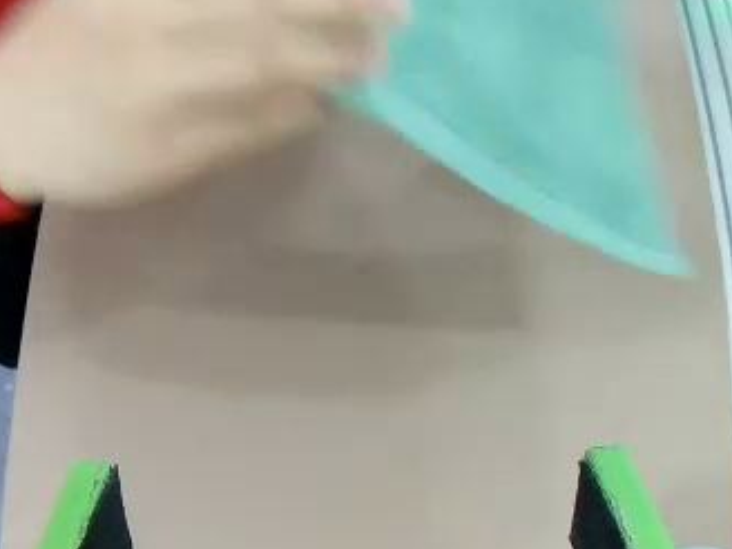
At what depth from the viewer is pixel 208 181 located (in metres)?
0.695

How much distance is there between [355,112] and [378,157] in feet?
0.162

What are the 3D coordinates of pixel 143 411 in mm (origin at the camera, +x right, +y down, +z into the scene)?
(-179, 112, 633)

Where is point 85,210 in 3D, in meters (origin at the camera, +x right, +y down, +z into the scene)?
(-0.250, -0.056, 0.691)

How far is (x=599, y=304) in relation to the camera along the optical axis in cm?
65.0

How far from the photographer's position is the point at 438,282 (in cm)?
66.1

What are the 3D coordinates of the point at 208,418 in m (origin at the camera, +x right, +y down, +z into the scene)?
(-0.125, 0.115, 0.629)

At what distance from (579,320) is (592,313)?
0.013m

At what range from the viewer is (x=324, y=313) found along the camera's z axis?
0.655 m

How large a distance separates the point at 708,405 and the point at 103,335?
1.659ft

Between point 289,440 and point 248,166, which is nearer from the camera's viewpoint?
point 289,440

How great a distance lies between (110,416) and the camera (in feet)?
2.072

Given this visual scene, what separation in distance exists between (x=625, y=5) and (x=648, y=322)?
1.057 feet

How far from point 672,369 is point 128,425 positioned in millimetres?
446

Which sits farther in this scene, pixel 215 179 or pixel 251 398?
pixel 215 179

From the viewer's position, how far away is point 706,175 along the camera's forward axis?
684mm

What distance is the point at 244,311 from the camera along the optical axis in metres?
0.658

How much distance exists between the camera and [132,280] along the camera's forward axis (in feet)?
2.197

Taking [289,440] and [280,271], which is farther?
[280,271]

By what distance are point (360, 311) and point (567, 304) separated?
0.170 meters

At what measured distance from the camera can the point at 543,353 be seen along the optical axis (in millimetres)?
640
